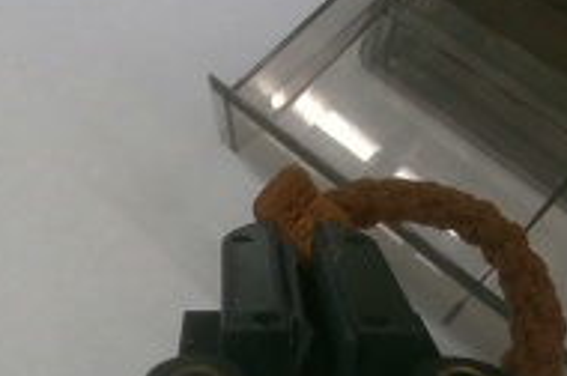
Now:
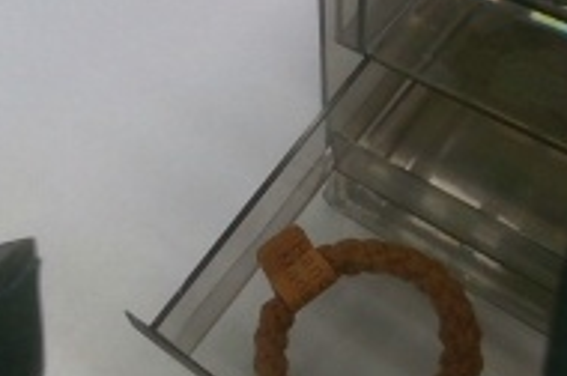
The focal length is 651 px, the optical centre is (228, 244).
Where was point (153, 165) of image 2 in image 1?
[206, 13]
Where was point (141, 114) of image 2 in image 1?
out of view
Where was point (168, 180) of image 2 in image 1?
[219, 28]
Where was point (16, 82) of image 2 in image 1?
out of view
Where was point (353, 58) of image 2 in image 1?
out of view
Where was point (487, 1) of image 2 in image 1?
out of view
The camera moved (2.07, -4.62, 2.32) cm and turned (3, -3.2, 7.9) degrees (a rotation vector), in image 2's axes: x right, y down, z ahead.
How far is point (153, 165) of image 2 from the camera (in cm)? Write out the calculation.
Match in image 1: (206, 13)
Lens distortion: small
Corrected for the turn = (206, 13) rotated by (-3, 3.2, -7.9) degrees = (214, 54)
Shift in y = 54 - 165 = -111 px
Pixels from centre = 54 - 244 = -190 px
Depth = (focal length × move down - pixels from centre × move ahead) / shift = (651 × (-4.62) - (-190) × 2.32) / (-111) = (-3007.62 - (-440.8)) / (-111) = -2566.82 / (-111) = 23.1 cm
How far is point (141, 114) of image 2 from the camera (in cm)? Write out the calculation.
Match in image 1: out of view, so can't triangulate
Depth by eye ≈ 23.9 cm
